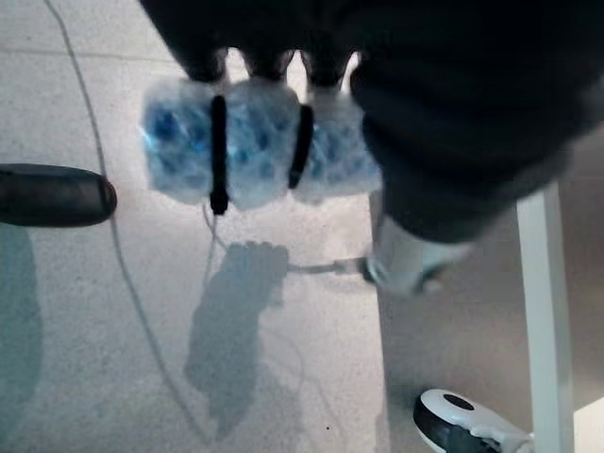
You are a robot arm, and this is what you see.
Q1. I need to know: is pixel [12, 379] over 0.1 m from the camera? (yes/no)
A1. yes

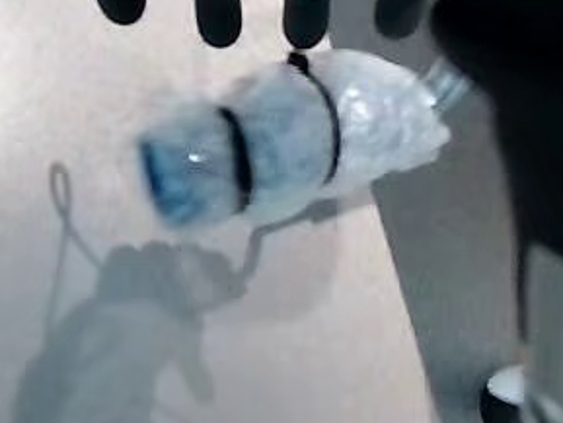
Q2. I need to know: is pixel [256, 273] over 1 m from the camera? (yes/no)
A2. no

